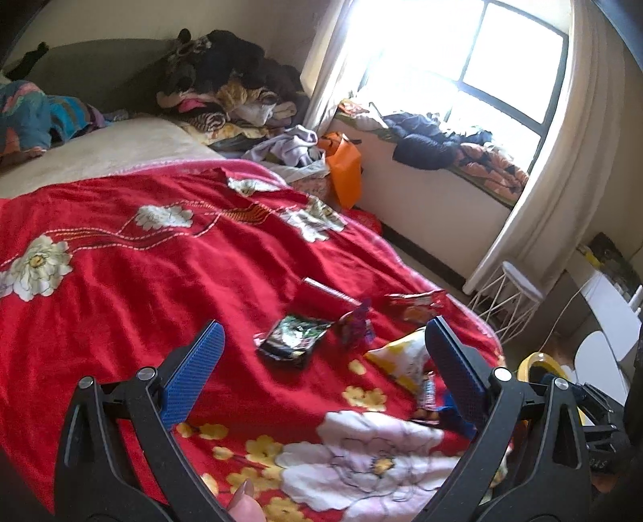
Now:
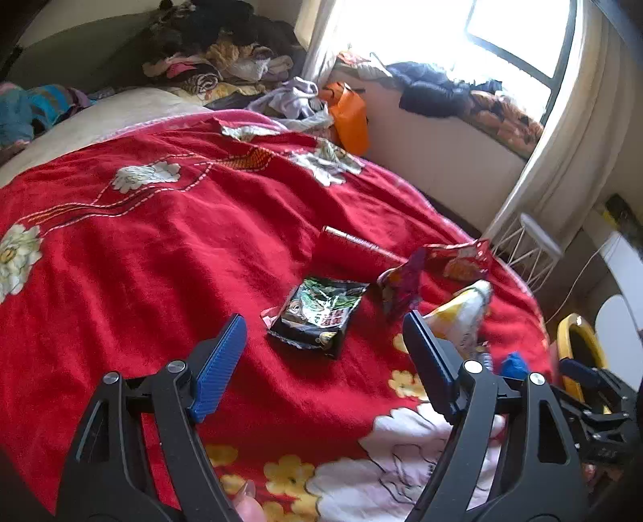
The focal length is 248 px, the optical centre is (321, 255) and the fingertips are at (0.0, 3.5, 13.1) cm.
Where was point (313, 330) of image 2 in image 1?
[288, 349]
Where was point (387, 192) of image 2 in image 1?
[362, 248]
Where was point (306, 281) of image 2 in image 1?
[287, 317]
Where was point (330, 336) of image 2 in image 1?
[299, 354]
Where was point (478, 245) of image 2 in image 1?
[434, 295]
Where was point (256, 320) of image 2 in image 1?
[249, 339]
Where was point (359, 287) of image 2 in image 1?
[326, 323]
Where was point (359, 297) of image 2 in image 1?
[325, 330]
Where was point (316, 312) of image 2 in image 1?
[292, 338]
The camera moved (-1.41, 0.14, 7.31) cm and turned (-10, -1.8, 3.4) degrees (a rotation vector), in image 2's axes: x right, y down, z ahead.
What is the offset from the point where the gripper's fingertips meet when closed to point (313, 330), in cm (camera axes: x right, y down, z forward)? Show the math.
In image 1: (288, 349)
Lens distortion: too large to triangulate
Estimated depth ≈ 14.8 cm
Right of the camera = (x − centre x) × depth / focal length = (313 − 321) × 14.8 / 248 = -0.5 cm
Down from the camera = (y − centre y) × depth / focal length = (330 − 255) × 14.8 / 248 = 4.5 cm
From the fingertips = (right, down, depth) − fingertips = (-0.5, 4.5, 14.8) − (0.0, 3.5, 13.1) = (-0.5, 1.0, 1.7) cm
Would closing now pinch that exact spot? maybe
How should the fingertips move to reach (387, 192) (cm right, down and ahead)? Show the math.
In image 1: (362, 248)
Lens distortion: too large to triangulate
Estimated depth ≈ 33.9 cm
Right of the camera ≈ 9.4 cm
Down from the camera ≈ -9.1 cm
From the fingertips = (right, down, depth) − fingertips = (9.4, -9.1, 33.9) − (0.0, 3.5, 13.1) = (9.4, -12.6, 20.8) cm
Would closing now pinch that exact spot? no
